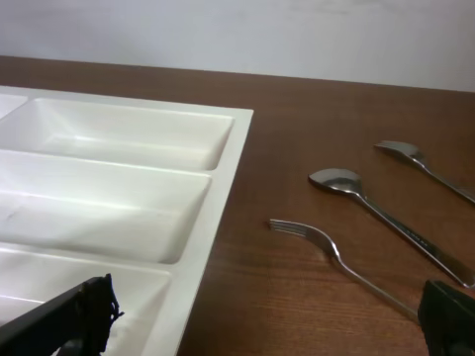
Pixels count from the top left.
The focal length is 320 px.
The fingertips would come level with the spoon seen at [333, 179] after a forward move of twenty-five centimetres.
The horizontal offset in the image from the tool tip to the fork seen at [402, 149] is seventeen centimetres right.
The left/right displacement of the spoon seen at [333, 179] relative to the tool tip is eight centimetres right.
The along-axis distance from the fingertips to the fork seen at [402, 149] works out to thirty-one centimetres.
